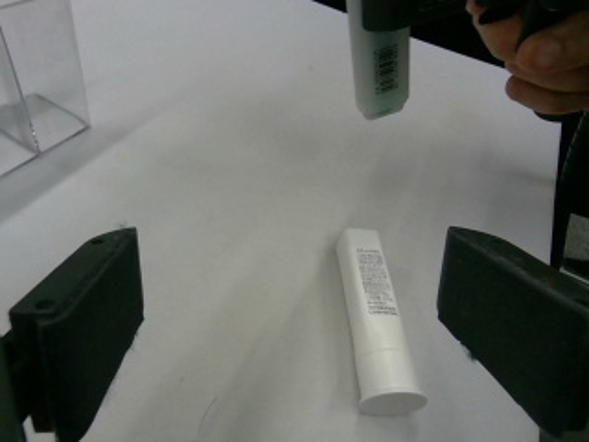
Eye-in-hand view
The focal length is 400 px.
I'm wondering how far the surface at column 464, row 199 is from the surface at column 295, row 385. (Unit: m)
It's about 0.184 m.
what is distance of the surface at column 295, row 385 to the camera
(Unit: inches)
Roughly 6.9 in from the viewpoint.
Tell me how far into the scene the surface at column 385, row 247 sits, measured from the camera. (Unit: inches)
It's about 9.5 in away.
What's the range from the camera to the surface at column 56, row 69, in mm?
Estimated at 209 mm.
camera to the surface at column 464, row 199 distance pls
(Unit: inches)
Around 11.3 in.
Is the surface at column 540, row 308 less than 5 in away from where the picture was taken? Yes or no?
Yes.
